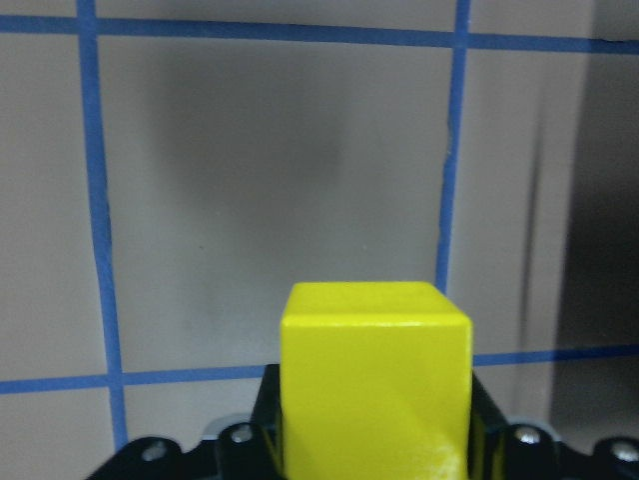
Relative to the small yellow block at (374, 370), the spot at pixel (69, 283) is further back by 185 millimetres.
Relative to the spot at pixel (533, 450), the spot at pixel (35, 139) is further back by 185 millimetres.
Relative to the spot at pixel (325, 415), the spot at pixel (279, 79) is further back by 179 millimetres.
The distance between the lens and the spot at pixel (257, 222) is 320 millimetres.
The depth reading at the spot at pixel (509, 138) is 337 millimetres.
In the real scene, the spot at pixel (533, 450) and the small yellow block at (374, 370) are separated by 41 millimetres, point to point.
